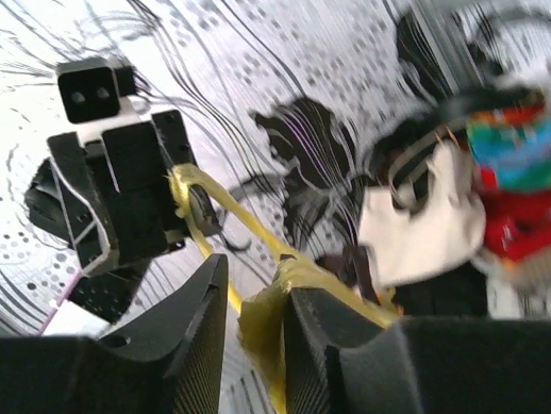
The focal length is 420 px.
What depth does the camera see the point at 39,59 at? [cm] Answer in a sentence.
It's 68 cm away.
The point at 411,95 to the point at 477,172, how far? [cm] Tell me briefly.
Approximately 26 cm.
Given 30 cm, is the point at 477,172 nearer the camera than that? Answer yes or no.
No
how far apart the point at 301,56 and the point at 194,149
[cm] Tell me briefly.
Roughly 28 cm in a straight line.
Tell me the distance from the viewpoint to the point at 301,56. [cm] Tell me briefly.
Roughly 81 cm.
